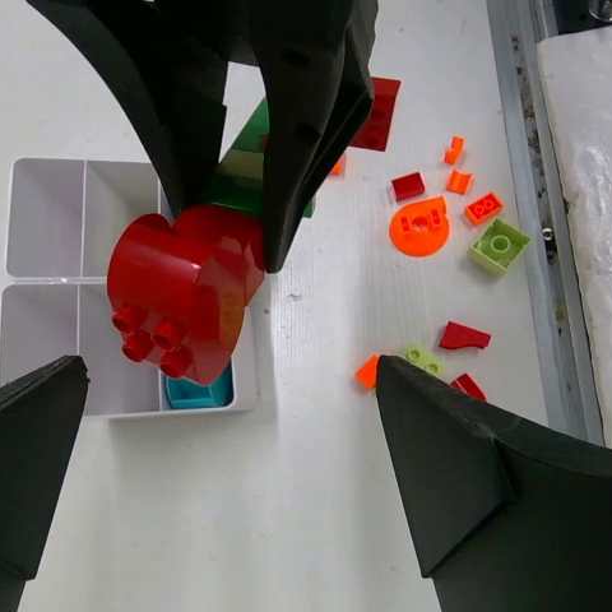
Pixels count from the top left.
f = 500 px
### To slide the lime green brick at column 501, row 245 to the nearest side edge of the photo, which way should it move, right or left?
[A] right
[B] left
A

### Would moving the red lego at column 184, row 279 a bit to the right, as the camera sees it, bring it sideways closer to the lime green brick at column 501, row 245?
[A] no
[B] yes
B

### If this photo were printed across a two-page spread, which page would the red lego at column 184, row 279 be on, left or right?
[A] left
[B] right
A

